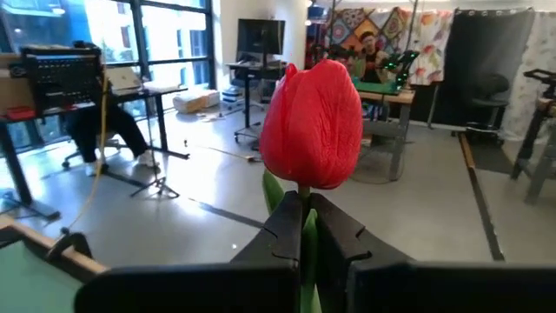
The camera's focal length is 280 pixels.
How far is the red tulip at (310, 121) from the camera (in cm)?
10.0
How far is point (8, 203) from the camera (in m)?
2.30
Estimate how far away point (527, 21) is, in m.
3.77
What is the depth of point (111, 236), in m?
2.00
